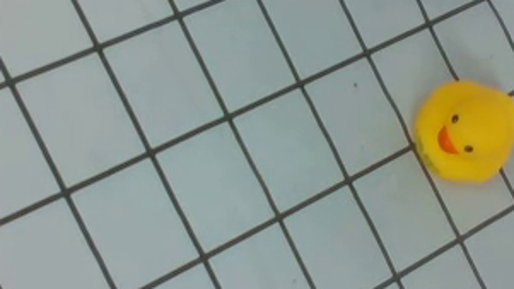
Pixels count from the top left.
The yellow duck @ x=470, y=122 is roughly 4.3 cm across.
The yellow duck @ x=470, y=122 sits 44.9 cm from the camera.
